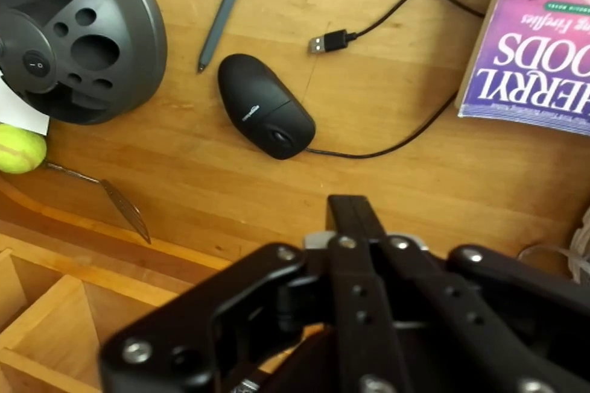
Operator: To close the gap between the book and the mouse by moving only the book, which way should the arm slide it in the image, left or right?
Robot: Left
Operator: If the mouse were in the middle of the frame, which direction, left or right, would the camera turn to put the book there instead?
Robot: Right
